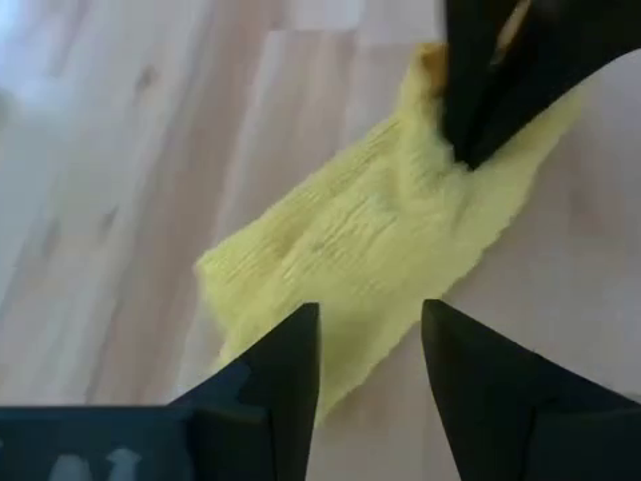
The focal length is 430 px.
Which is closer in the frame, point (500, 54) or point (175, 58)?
point (500, 54)

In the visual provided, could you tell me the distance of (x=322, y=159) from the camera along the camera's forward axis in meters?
0.183

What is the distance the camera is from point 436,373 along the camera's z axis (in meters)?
0.093

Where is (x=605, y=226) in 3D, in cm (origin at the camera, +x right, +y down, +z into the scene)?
(10.1, -0.5, 15.0)

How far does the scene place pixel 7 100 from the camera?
9.36 inches

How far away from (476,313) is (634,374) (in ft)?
0.165

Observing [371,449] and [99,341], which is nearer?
[371,449]

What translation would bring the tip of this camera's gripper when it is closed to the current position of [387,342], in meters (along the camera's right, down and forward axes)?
(0.012, 0.015, 0.041)

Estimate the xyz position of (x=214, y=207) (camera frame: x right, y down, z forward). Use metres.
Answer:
(-0.045, -0.014, 0.184)

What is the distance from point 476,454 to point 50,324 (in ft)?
0.569

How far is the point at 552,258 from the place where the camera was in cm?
14.9

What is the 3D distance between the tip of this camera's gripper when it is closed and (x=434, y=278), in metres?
0.054

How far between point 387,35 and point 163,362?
0.173 m

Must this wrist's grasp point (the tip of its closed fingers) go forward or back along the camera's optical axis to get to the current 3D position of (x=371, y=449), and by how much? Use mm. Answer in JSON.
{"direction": "forward", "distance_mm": 29}

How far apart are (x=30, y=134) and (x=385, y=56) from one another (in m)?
0.184

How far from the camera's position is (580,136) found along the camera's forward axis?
0.164 m

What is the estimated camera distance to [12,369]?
17.4 cm

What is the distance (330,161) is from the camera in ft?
0.595

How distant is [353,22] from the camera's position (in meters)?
0.209

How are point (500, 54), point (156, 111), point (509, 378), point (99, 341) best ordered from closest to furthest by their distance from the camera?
1. point (509, 378)
2. point (500, 54)
3. point (99, 341)
4. point (156, 111)

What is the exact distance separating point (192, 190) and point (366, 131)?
0.079 metres

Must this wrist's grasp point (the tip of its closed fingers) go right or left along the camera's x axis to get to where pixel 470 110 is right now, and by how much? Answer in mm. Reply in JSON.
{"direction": "right", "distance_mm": 39}

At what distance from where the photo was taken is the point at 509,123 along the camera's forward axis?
147 mm

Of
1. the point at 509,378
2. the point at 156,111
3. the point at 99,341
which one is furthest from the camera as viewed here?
the point at 156,111

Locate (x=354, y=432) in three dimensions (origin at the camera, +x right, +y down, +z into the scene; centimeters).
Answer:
(1.1, 6.3, 14.1)

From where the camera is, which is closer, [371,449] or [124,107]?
[371,449]

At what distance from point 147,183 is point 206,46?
81mm
